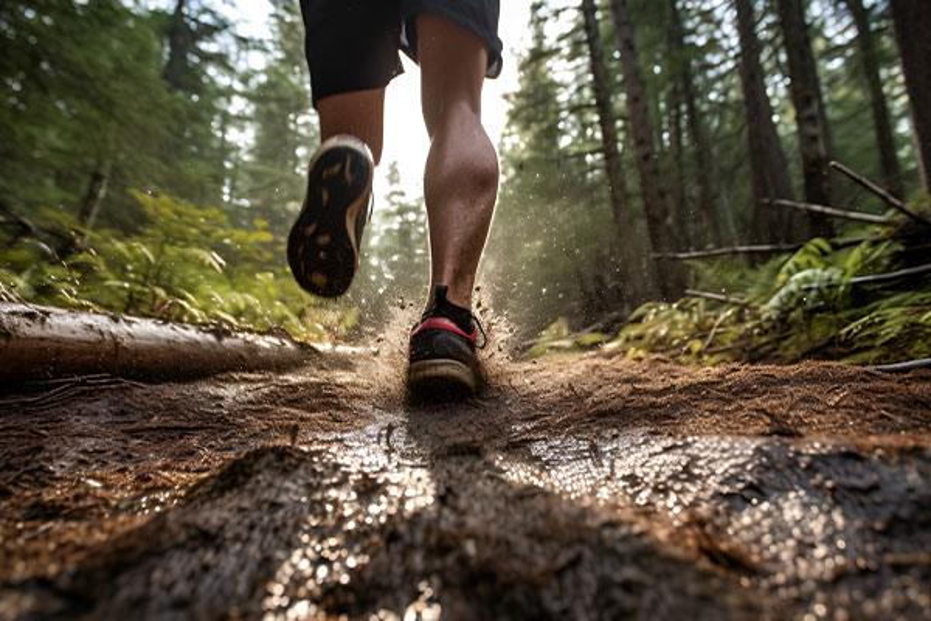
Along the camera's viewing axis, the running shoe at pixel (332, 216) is 885 mm out.
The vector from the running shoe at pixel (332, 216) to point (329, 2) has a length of 450 mm.
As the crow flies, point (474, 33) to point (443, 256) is 396 mm.
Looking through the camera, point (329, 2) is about 997 mm away.
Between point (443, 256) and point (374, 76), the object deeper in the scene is point (374, 76).
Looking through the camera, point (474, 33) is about 898 mm away.
